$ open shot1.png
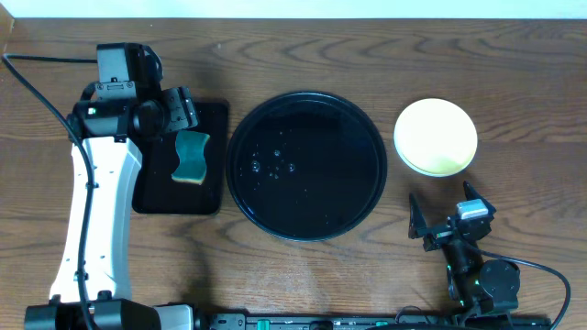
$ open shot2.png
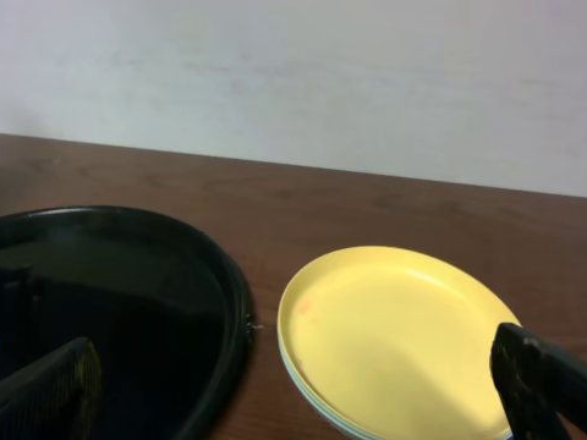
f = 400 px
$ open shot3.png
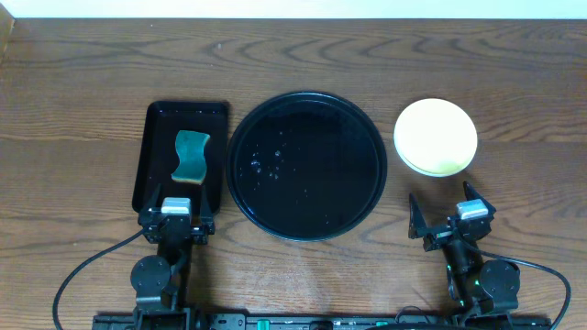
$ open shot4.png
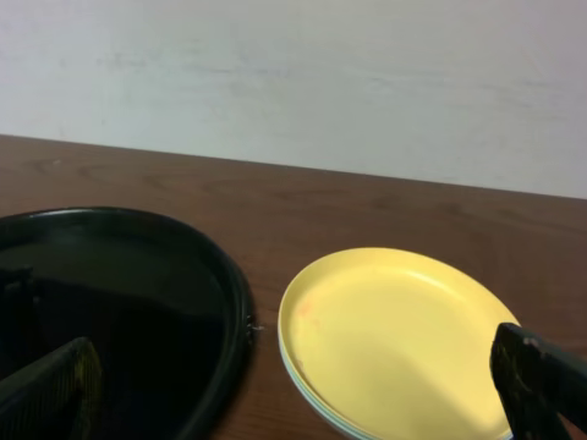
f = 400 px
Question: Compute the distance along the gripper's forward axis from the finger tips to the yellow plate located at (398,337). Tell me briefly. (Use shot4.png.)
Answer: 0.181 m in the pointing direction.

